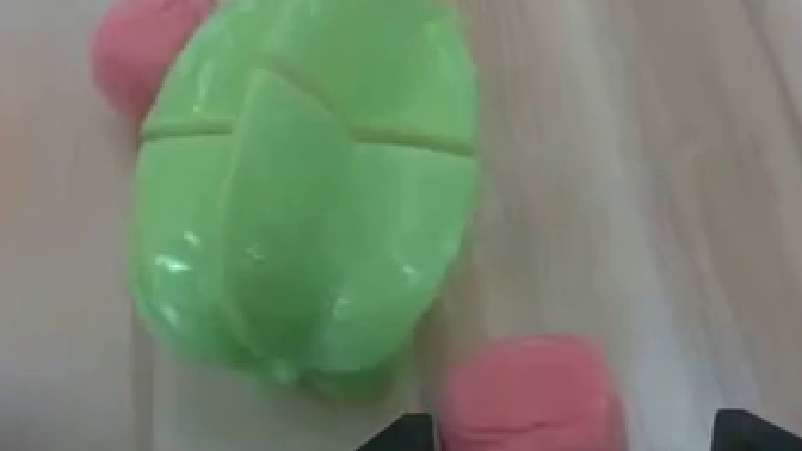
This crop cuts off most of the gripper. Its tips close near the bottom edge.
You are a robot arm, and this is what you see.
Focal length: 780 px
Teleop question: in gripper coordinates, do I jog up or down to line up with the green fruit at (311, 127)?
up
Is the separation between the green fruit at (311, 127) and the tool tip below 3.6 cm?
no
